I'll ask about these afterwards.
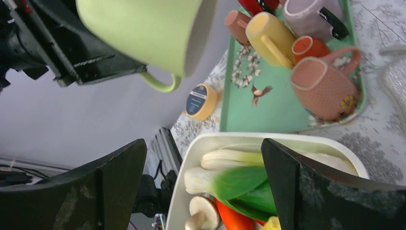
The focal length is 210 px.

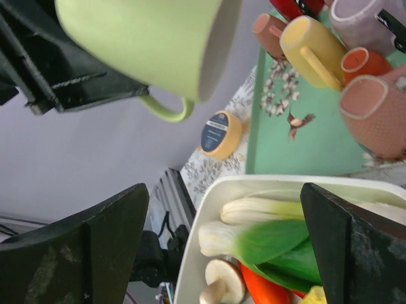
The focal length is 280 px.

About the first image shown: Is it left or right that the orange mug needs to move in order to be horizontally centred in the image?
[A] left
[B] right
[A]
